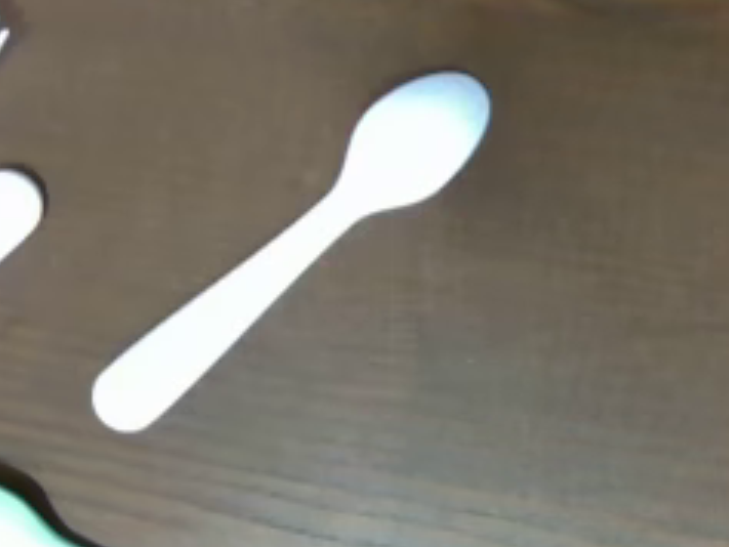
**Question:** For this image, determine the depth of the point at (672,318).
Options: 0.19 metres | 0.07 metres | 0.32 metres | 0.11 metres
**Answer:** 0.32 metres

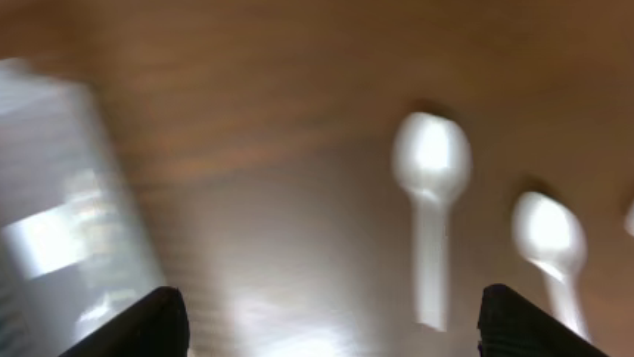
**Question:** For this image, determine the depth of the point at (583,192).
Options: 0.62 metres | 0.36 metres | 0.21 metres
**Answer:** 0.36 metres

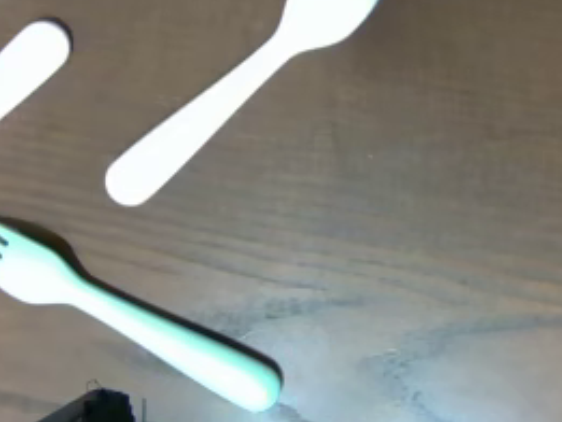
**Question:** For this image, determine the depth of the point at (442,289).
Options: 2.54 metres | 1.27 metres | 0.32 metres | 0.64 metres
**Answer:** 0.32 metres

